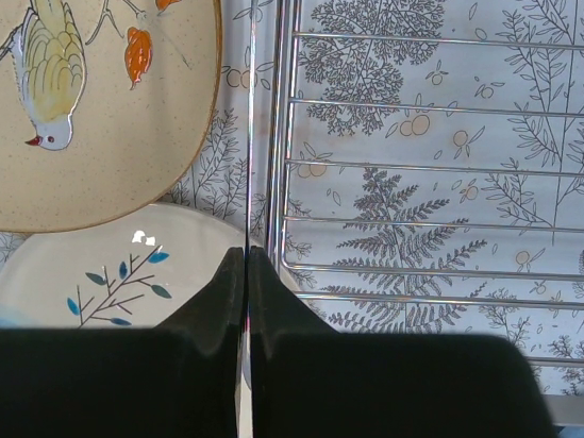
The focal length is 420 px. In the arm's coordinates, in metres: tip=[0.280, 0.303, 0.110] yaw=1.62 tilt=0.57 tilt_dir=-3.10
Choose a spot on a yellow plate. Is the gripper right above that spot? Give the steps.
Yellow plate: pixel (77, 49)
Where the gripper would land: (249, 186)
Error right in the picture ≈ -0.086 m
Error up in the picture ≈ 0.074 m
Picture right, in the arm's axes = (cos(yaw), sin(yaw)) = (cos(1.62), sin(1.62)) = (-0.049, 0.999)
Picture up, in the arm's axes = (-sin(yaw), cos(yaw)) = (-0.999, -0.049)
Move = error right × picture right + error up × picture up = -0.086 × (-0.049, 0.999) + 0.074 × (-0.999, -0.049) = (-0.070, -0.090) m
Target = tip + move = (0.280, 0.303) + (-0.070, -0.090) = (0.210, 0.213) m
Distance to move = √((-0.070)² + (-0.090)²) = 0.114 m
Lined up (within 0.02 m)? 0.114 ≥ 0.02, so no
